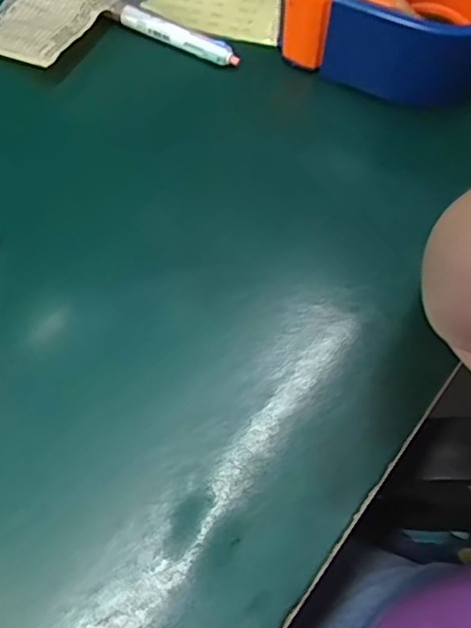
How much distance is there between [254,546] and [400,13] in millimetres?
303

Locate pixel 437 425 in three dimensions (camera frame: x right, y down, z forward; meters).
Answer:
(0.156, 0.087, 0.466)

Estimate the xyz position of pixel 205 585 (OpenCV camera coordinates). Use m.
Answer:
(-0.015, 0.136, 0.291)

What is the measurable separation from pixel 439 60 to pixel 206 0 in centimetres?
17.9

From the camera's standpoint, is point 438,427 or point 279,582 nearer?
point 279,582

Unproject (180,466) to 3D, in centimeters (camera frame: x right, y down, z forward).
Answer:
(-3.0, 8.2, 31.7)

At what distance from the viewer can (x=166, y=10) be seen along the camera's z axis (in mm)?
451

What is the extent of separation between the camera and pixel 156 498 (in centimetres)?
31.1

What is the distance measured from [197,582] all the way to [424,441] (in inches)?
9.67

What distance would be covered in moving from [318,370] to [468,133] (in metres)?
0.25

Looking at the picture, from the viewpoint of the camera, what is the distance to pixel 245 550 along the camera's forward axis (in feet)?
0.98

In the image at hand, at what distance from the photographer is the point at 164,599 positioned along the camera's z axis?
11.37 inches

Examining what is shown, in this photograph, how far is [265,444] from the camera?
32.0 centimetres

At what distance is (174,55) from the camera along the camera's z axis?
438mm

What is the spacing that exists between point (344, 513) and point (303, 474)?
0.094 feet

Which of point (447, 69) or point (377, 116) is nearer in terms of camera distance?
point (447, 69)

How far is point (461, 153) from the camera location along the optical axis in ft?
1.63

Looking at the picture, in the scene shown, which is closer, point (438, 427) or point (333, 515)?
point (333, 515)

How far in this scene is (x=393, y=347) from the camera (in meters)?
0.34

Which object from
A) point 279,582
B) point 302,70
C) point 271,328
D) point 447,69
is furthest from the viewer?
point 302,70

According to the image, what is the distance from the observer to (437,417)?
1.531 feet

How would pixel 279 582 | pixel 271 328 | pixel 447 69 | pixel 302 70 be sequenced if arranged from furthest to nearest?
pixel 302 70 → pixel 447 69 → pixel 271 328 → pixel 279 582

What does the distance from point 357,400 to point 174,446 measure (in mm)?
104
